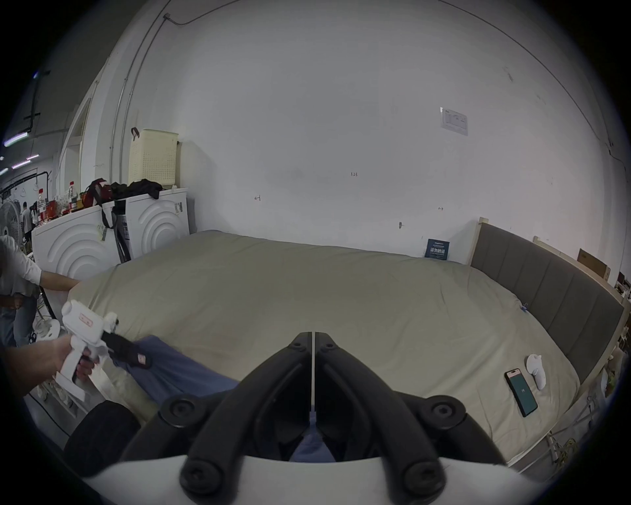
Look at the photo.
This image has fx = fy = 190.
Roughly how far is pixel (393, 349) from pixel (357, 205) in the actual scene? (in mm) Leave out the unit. 909
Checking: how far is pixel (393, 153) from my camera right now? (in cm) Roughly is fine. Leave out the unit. 99
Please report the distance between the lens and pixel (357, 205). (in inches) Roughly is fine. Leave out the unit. 45
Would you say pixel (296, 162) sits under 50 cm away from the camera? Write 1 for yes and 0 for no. 0
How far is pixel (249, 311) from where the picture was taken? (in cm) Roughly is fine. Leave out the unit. 51
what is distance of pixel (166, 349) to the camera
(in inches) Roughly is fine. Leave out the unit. 13
